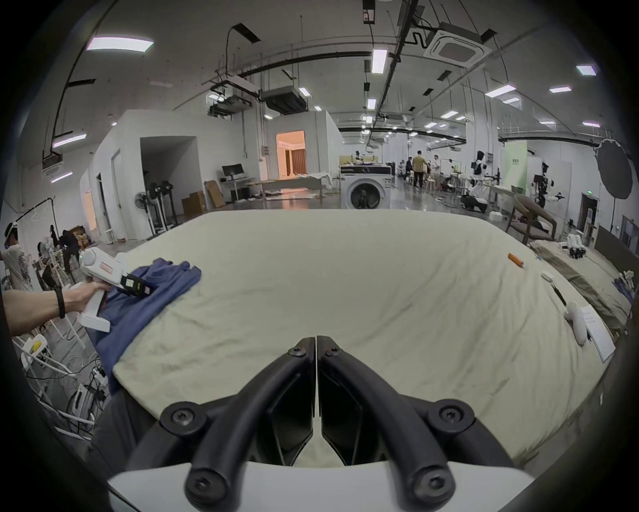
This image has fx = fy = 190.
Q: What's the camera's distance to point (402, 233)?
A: 0.69 m.
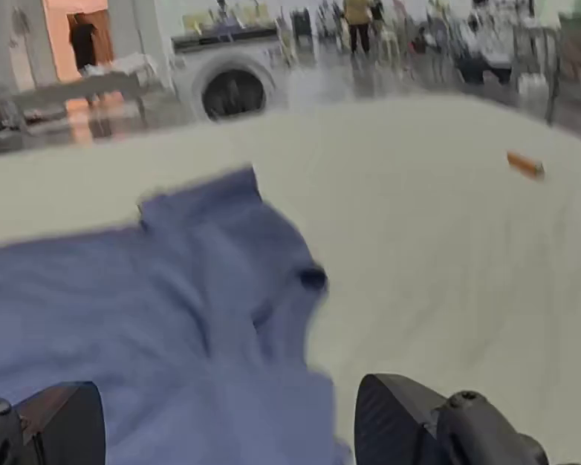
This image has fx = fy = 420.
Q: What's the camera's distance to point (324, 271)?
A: 0.42 m.
